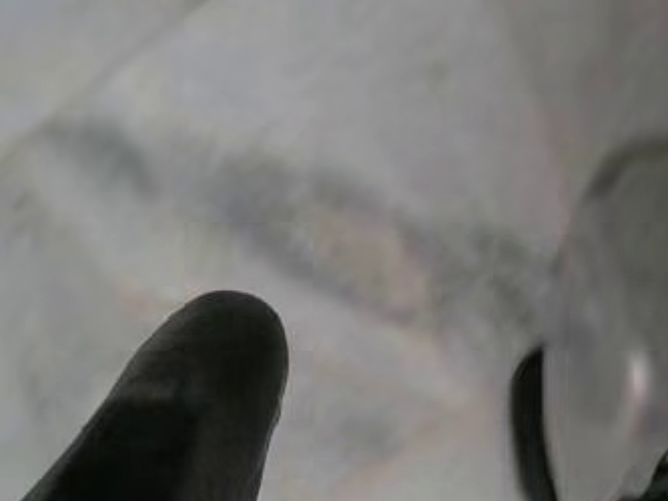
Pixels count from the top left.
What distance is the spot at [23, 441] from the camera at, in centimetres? About 59.2 cm.
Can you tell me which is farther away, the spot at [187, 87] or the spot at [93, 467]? The spot at [187, 87].
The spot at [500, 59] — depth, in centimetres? About 55.0 cm.
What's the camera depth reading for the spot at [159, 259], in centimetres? About 58.2 cm.
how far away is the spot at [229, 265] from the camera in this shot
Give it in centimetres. About 57.4 cm.
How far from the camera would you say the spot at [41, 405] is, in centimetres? About 59.1 cm.
